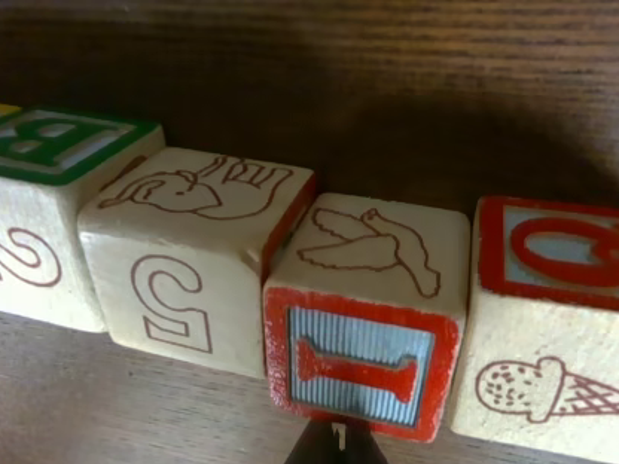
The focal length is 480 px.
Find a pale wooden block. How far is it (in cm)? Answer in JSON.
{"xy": [592, 332], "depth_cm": 6.3}
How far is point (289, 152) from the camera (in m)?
0.09
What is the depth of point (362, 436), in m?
0.08
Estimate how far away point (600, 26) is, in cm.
6.9
